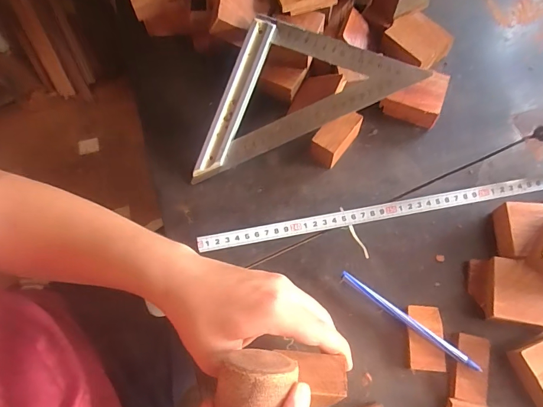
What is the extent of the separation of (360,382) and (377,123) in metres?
0.27

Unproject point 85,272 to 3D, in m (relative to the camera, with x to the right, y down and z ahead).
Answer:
(-0.157, 0.058, 0.336)

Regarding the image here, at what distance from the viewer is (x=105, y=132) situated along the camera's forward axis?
145.6cm

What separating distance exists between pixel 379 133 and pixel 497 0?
270mm

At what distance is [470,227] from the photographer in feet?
1.30

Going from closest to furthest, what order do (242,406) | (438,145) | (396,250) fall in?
(242,406), (396,250), (438,145)

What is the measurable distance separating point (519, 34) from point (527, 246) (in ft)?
0.97

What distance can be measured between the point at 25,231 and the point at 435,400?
0.38 m

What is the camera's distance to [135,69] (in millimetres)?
1442

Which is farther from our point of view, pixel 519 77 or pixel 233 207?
pixel 519 77

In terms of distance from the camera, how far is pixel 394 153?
1.418 ft

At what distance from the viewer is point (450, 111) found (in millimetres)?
448

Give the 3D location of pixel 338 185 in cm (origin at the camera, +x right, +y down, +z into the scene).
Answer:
(7.2, -1.9, 42.0)

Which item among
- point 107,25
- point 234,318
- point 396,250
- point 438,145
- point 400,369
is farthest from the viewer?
point 107,25

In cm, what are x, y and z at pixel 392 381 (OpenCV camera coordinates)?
(10.6, 15.6, 34.5)

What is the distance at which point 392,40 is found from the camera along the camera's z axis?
0.47 metres

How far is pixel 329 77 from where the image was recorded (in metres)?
0.44

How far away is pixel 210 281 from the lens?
291 millimetres

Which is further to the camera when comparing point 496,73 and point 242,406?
point 496,73

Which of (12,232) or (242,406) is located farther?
(12,232)

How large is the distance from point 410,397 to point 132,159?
134.4 centimetres

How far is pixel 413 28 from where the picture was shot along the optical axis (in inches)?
18.30

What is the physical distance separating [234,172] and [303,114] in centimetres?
9.6
